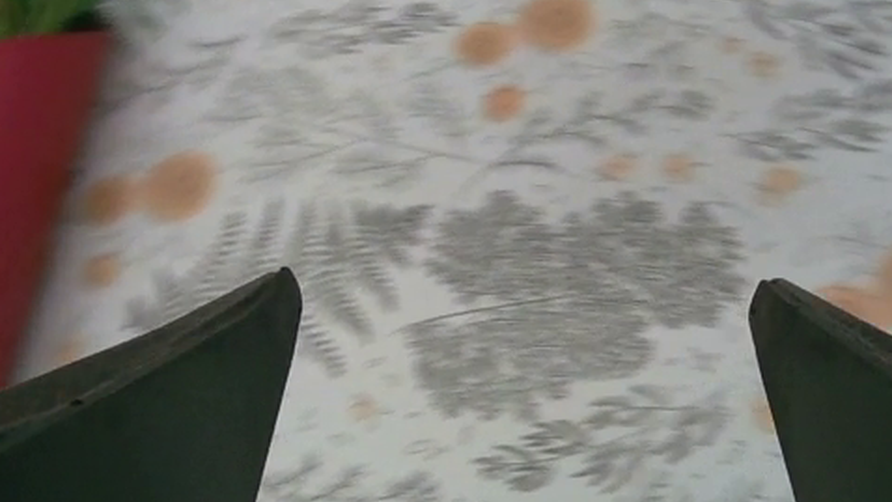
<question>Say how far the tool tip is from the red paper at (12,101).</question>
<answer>It measures 315 mm.</answer>
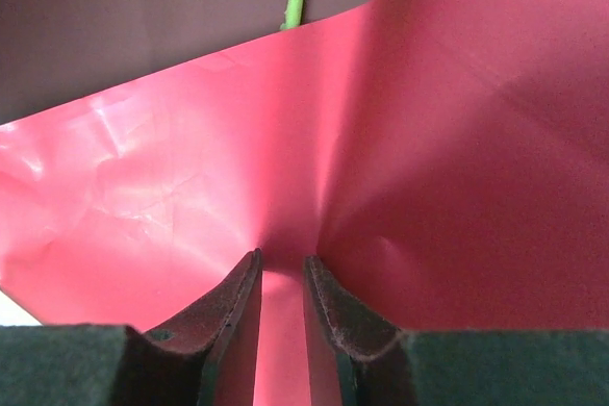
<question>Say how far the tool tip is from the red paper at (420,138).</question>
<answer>It measures 64 mm.</answer>
